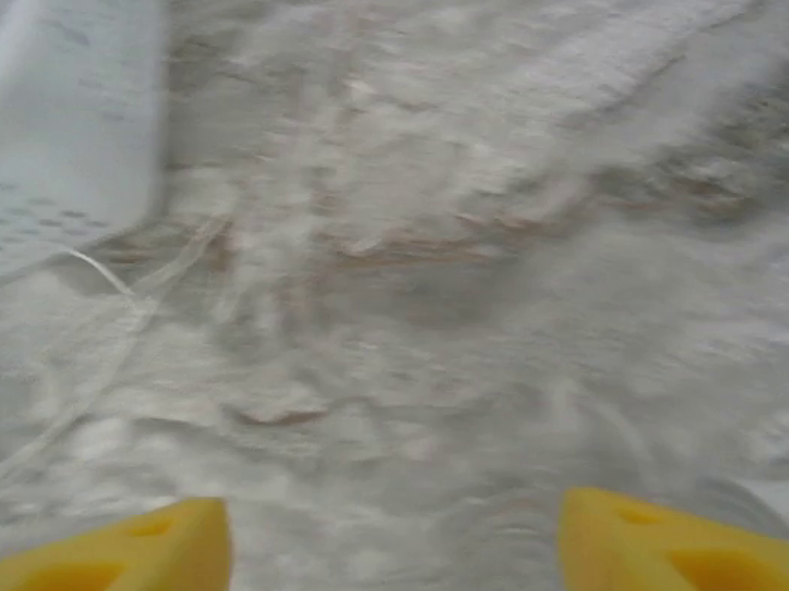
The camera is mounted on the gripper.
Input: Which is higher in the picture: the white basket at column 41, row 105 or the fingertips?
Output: the white basket at column 41, row 105
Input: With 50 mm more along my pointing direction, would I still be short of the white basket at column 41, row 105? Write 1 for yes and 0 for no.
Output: 1
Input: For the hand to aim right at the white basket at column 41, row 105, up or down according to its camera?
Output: up
